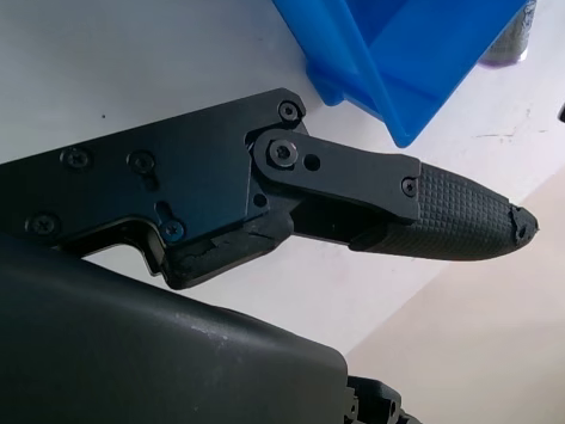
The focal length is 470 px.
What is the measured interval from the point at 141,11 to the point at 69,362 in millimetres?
211

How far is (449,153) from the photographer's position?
0.471 metres

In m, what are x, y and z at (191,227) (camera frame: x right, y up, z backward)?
(-0.015, -0.003, -0.078)

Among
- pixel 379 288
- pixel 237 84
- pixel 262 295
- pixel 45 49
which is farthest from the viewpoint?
pixel 379 288

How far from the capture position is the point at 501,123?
1.657 feet

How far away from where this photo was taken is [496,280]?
848 mm

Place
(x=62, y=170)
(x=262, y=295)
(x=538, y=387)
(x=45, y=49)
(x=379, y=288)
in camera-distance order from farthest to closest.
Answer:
1. (x=538, y=387)
2. (x=379, y=288)
3. (x=262, y=295)
4. (x=45, y=49)
5. (x=62, y=170)

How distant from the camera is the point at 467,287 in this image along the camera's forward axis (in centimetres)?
85.7

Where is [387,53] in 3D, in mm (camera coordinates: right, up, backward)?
(70, 105, -312)

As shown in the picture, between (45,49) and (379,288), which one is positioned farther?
(379,288)

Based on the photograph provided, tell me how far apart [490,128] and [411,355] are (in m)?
0.483

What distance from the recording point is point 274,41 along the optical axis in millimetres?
282

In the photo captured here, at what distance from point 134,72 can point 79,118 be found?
35 mm

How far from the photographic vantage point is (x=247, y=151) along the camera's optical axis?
85 millimetres

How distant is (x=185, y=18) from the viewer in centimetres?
24.4

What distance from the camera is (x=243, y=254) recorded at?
83 mm

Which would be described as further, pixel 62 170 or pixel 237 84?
pixel 237 84

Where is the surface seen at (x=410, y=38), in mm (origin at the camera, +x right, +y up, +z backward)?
(85, 115, -310)

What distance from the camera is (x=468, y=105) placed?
44.4cm

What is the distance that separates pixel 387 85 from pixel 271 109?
234 mm

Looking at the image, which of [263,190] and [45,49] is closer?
[263,190]

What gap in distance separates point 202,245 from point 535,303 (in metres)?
0.881

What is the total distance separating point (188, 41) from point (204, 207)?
19.6 centimetres
